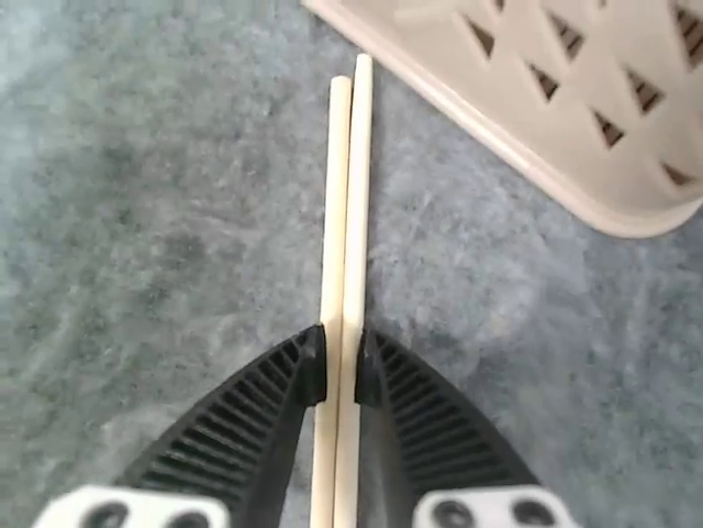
**Estimate how far pixel (534, 198) lies from the basket seen at (527, 122) in the physical scene. I need it in cm. Roughly is fine. Digits only.**
2

**Depth estimate for the basket seen at (527, 122), please. I need it in cm. Roughly is fine. Digits only.**
12

**Distance from pixel (6, 39) to pixel (503, 402)? I need it in cm. Roughly is fine. Digits only.**
18

**Is pixel (199, 72) nearer the camera than pixel (503, 402) is? (Y/N)**
N.

**the depth at pixel (534, 198)? I need it in cm. Roughly is fine. Digits only.**
13

**Tell me if pixel (522, 65) is farther away than pixel (48, 213). (Y/N)**
N.

**Depth estimate for pixel (275, 375), please. I need it in cm. Roughly is fine. Digits only.**
11

